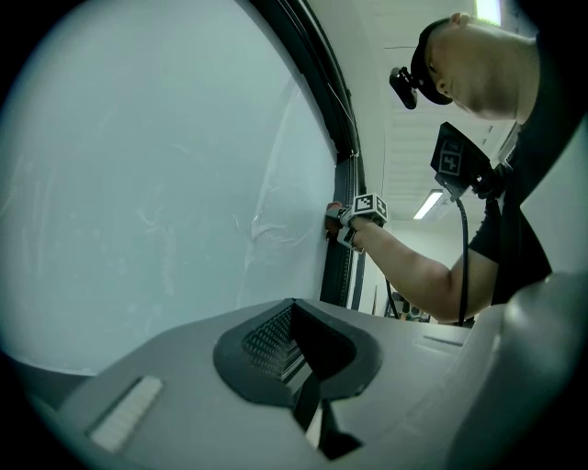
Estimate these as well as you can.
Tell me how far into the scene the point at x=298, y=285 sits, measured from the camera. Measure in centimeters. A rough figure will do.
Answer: 34 centimeters
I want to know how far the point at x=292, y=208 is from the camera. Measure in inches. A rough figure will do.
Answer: 12 inches
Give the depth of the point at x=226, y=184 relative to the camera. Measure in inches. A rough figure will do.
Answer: 6 inches
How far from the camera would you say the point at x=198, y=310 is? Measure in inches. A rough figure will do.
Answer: 5 inches
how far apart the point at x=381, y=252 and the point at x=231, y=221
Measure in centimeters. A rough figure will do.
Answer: 32 centimeters
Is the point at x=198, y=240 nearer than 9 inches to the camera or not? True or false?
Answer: true
